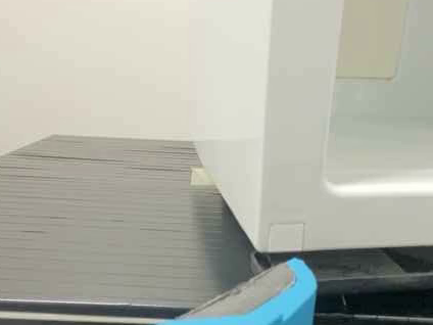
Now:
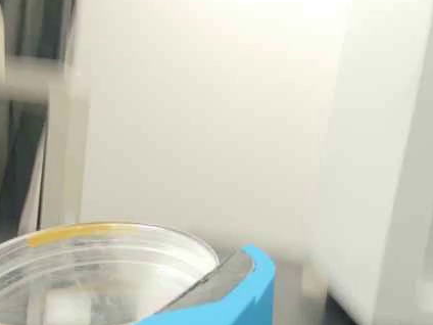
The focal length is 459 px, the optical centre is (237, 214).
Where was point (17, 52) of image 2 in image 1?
out of view
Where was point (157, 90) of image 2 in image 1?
out of view
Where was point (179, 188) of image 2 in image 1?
[20, 64]
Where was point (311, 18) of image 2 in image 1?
out of view
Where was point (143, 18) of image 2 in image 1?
out of view
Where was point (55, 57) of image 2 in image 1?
out of view
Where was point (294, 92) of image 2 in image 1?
out of view
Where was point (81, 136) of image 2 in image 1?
out of view
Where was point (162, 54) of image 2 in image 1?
out of view
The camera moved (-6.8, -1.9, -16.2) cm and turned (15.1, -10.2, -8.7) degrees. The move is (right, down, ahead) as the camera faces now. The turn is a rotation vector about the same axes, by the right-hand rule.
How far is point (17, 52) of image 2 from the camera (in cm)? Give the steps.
Match in image 1: out of view, so can't triangulate
Depth: about 115.8 cm
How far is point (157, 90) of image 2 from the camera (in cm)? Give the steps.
Match in image 1: out of view, so can't triangulate
Depth: about 113.6 cm
